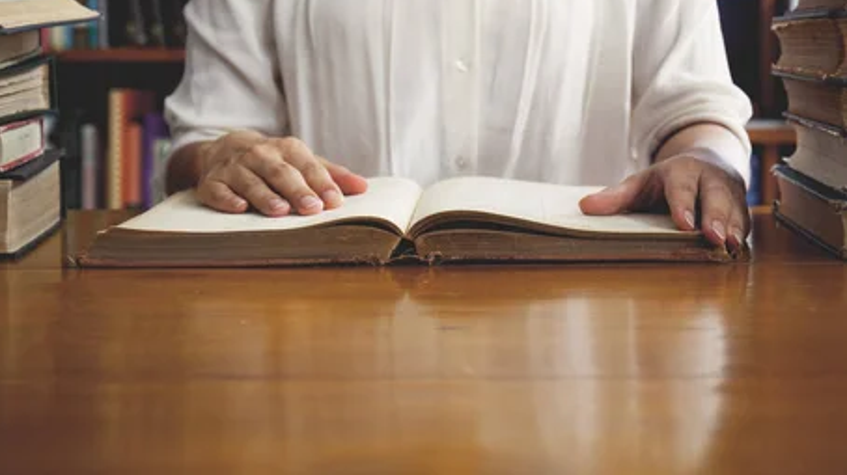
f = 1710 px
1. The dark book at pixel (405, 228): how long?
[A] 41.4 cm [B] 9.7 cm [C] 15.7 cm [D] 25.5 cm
[A] 41.4 cm
